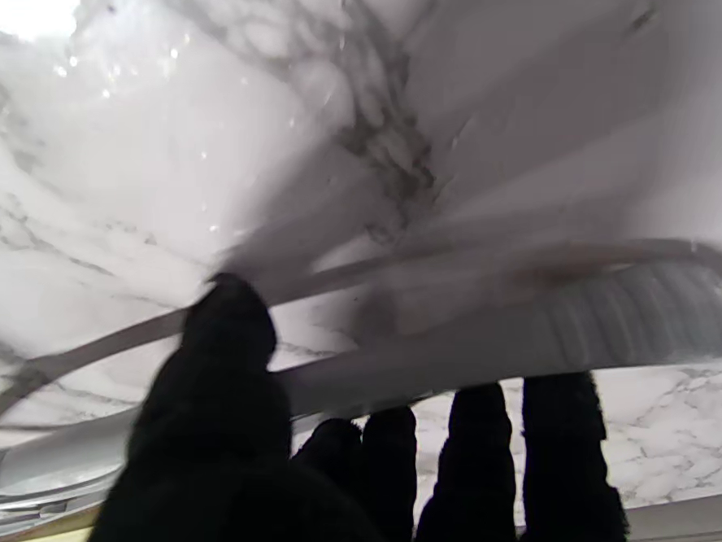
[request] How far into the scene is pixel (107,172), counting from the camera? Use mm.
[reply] Approx. 91 mm.
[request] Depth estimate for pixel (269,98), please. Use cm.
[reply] Approx. 8.1 cm.
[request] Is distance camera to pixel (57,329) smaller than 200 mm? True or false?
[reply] True.
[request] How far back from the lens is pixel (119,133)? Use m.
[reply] Approx. 0.085 m.
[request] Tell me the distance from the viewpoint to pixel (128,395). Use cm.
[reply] Approx. 16.2 cm.
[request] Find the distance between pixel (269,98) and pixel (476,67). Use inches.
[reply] Approx. 1.5 in.
